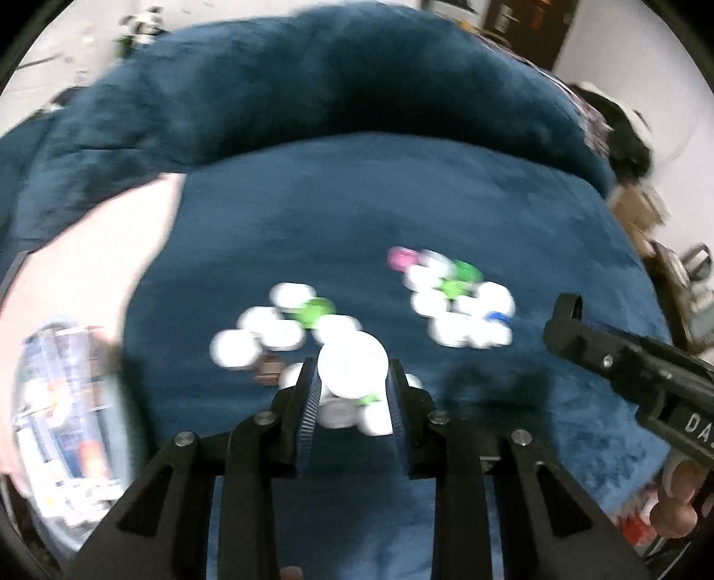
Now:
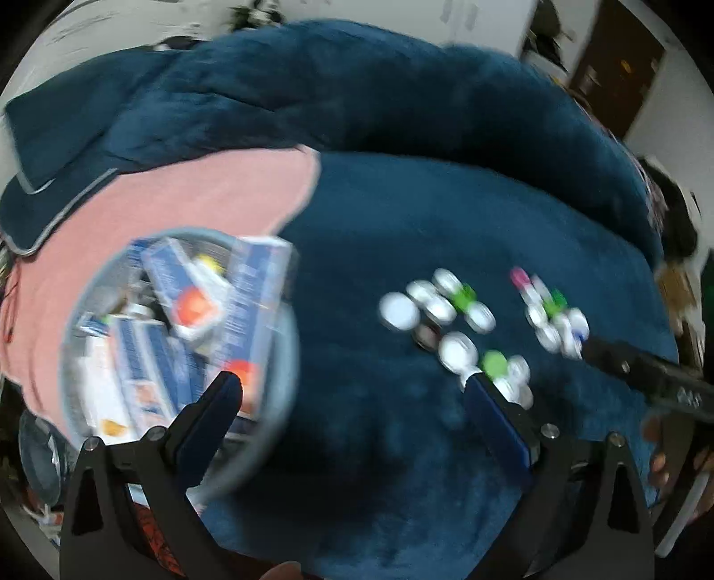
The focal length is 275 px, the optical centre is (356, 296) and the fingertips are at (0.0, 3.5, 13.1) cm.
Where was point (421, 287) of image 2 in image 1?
[259, 314]
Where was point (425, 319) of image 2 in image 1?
[266, 350]
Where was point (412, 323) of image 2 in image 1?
[251, 358]
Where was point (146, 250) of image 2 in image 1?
[32, 346]
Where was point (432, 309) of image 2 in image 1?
[269, 336]
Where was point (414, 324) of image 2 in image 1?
[253, 358]
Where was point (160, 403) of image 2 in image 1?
[62, 477]
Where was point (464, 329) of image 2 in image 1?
[314, 350]
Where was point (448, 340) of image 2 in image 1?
[292, 368]
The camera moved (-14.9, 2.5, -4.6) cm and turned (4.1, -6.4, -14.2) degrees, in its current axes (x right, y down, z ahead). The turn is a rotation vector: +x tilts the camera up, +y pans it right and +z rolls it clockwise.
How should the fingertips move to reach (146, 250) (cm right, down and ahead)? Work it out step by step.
In image 1: (32, 346)
Lens distortion: too large to triangulate
Depth ~ 22.4 cm
Right of the camera ~ -22.0 cm
Down from the camera ~ -4.8 cm
Offset = (right, down, depth) - fingertips = (-22.0, -4.8, 22.4) - (0.0, 3.5, 13.1) = (-22.0, -8.3, 9.3) cm
Between the fingers? no
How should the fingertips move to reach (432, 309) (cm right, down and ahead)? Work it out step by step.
In image 1: (269, 336)
Lens distortion: small
With the camera's turn undone = (269, 336) rotated by (-4.1, 6.4, 14.2) degrees = (291, 336)
Shift in x = 291 - 432 = -141 px
Pixels from centre = 291 - 356 = -65 px
Depth = (focal length * move right - pixels from centre * move ahead) / shift = (275 * (-14.9) - (-65) * (-4.6)) / (-141) = (-4097.5 - 299) / (-141) = -4396.5 / (-141) = 31.2 cm
Right of the camera ~ 8.8 cm
Down from the camera ~ 1.6 cm
Offset = (right, down, depth) - fingertips = (8.8, 1.6, 31.2) - (0.0, 3.5, 13.1) = (8.8, -1.9, 18.1) cm
Between the fingers? no
